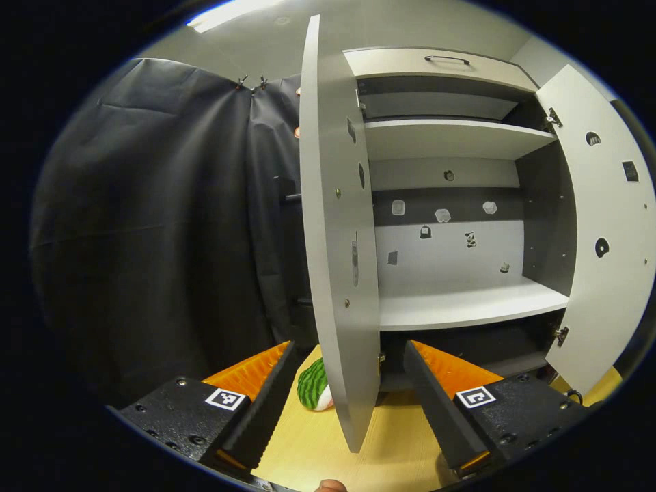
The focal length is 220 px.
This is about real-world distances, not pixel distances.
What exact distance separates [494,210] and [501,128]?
1.076 ft

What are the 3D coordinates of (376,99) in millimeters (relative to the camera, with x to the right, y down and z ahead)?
(114, -446, 448)

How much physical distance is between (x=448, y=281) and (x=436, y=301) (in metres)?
0.17

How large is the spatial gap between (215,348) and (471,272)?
80.2 cm

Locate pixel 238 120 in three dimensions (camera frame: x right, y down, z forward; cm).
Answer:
(-37.3, -56.2, 68.3)

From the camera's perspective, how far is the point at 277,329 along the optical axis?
2.369 feet

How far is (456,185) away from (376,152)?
0.869ft

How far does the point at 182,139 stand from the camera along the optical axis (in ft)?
1.55

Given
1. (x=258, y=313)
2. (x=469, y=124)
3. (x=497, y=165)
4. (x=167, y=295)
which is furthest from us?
(x=258, y=313)

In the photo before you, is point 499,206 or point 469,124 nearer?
point 469,124

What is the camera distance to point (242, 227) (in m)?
0.69

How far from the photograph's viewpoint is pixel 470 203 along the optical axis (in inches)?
21.21

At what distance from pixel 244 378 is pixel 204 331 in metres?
0.53

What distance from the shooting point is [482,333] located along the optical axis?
0.51 m

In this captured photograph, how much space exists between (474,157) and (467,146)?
135 millimetres

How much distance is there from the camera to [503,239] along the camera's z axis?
20.41 inches

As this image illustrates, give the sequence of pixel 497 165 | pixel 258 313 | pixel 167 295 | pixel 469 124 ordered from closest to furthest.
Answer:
pixel 469 124
pixel 167 295
pixel 497 165
pixel 258 313

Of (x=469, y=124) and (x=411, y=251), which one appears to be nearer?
(x=469, y=124)

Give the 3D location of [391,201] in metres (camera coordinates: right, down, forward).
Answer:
(0.185, -0.148, 0.608)

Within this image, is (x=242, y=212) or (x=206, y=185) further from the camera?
(x=242, y=212)

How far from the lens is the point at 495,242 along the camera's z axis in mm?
527

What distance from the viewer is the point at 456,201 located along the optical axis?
55.1 cm

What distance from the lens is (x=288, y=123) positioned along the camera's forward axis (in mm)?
699
